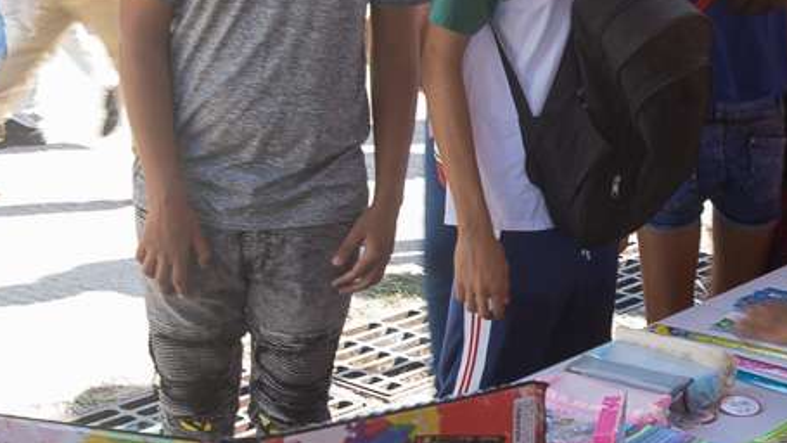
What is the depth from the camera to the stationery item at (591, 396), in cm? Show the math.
Edges: (544, 398), (667, 403)
Real size across the view ≈ 16.8 cm
Apparent size = √((667 - 544)² + (403 - 398)²) = 123 px
Focal length ≈ 1670 px
Depth = focal length × real size / apparent size = 1670 × 16.8 / 123 = 228.1 cm
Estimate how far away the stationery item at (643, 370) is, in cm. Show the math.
Edges: (572, 361), (715, 408)
Real size across the view ≈ 21.6 cm
Apparent size = √((715 - 572)² + (408 - 361)²) = 151 px
Depth = focal length × real size / apparent size = 1670 × 21.6 / 151 = 238.9 cm
